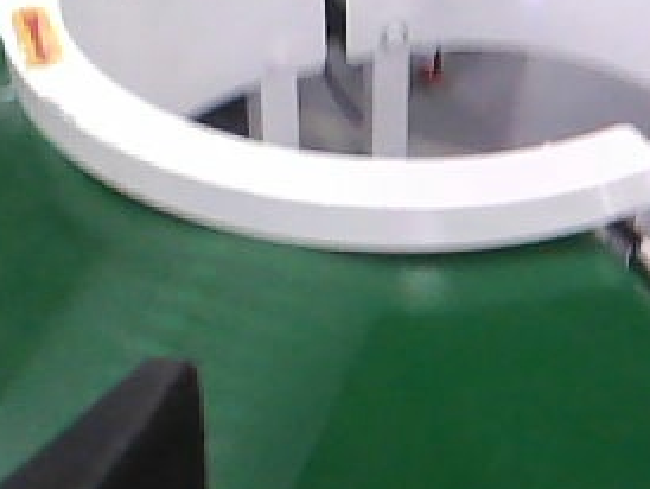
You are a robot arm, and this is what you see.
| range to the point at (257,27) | 109 centimeters |
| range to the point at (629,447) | 55 centimeters |
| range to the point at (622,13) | 108 centimeters |
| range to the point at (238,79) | 108 centimeters |
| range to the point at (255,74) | 110 centimeters |
